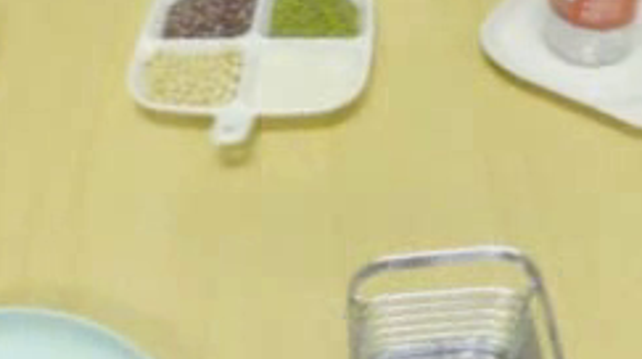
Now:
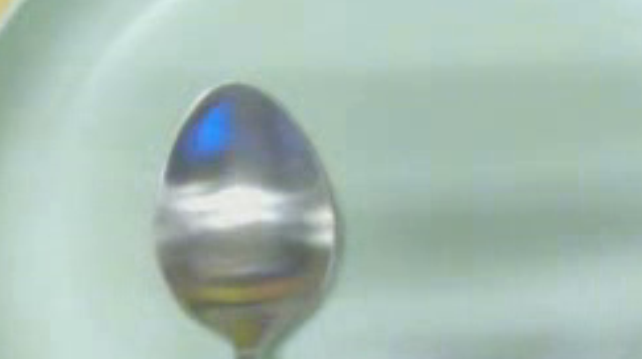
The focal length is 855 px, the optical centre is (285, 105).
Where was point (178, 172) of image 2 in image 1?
out of view
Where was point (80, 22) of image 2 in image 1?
out of view
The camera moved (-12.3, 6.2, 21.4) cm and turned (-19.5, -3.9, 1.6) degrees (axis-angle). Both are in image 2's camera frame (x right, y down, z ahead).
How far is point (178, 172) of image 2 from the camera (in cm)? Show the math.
In image 1: out of view, so can't triangulate
Depth by eye ≈ 17.6 cm
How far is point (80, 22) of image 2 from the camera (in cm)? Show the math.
In image 1: out of view, so can't triangulate
Depth by eye ≈ 19.6 cm
